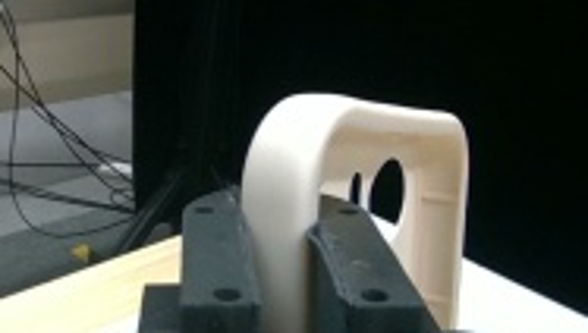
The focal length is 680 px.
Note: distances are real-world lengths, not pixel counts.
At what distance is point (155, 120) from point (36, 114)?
0.735 metres

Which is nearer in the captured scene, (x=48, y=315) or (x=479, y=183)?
(x=48, y=315)

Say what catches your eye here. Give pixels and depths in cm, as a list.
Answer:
- case (287, 208): 10.2 cm

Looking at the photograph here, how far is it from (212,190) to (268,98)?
274 millimetres

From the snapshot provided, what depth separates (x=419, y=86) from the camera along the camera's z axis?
1.306 metres

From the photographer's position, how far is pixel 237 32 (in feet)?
5.009

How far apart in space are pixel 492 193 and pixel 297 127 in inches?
47.26

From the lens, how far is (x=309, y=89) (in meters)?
1.460

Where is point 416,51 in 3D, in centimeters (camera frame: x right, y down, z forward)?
(21.9, -20.8, 129.3)

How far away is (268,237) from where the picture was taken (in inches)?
4.01

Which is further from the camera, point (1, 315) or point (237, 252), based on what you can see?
point (1, 315)

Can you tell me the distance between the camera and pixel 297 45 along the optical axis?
144.9cm

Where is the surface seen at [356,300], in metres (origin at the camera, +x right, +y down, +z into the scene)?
(0.007, 0.016, 0.080)

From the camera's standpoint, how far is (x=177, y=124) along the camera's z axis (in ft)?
5.219

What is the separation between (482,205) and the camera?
50.32 inches

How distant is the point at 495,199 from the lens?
126.0cm

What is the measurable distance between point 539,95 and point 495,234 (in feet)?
0.856

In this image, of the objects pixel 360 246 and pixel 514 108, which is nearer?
pixel 360 246
